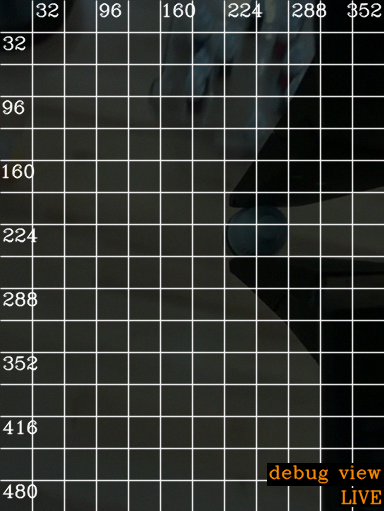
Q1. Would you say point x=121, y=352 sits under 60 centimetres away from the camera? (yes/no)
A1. yes

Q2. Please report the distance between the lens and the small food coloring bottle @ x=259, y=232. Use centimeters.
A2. 9.5 centimetres or so.

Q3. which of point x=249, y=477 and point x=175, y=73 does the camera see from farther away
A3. Point x=175, y=73, by depth.

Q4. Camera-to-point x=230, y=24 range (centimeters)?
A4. Somewhere near 37.6 centimetres.

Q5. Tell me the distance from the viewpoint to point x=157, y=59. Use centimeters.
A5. It's 36.9 centimetres away.

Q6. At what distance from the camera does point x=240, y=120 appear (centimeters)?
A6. The camera is 35.5 centimetres from point x=240, y=120.

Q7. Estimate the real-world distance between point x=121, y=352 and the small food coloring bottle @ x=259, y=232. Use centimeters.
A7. Around 25.1 centimetres, point to point.

